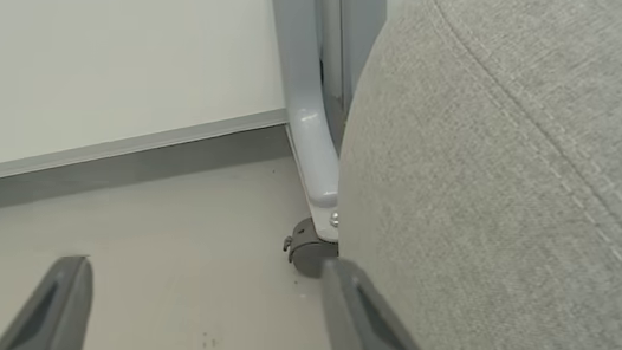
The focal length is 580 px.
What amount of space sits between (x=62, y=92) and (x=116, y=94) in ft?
0.20

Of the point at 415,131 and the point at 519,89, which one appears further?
the point at 415,131

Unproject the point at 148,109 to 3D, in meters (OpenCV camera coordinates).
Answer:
(-0.181, -0.075, 0.640)

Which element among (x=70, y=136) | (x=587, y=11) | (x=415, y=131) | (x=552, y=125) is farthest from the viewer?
(x=70, y=136)

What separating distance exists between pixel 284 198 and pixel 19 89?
1.039ft

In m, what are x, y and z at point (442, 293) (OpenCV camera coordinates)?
(0.044, 0.041, 0.208)

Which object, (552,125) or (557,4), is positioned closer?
(552,125)

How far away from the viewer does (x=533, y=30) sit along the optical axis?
0.737ft

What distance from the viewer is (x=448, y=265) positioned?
0.21 m

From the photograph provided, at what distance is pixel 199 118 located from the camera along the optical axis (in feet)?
2.17

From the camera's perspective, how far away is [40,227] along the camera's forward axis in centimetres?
65.7

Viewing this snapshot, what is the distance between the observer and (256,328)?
0.53m

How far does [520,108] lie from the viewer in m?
0.21

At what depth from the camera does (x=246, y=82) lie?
0.65 meters

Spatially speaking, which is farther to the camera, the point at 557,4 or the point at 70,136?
the point at 70,136

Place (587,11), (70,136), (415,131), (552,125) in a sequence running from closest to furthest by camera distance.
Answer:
(552,125), (587,11), (415,131), (70,136)

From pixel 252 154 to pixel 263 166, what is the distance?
0.03 meters

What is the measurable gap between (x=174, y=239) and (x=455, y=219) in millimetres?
463

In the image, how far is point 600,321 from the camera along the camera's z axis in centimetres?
15.4

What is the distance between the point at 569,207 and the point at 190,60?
500 mm

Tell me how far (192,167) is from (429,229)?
0.53 m

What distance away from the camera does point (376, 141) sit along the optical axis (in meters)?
0.28

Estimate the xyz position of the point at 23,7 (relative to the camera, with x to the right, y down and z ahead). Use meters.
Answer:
(-0.283, -0.169, 0.544)
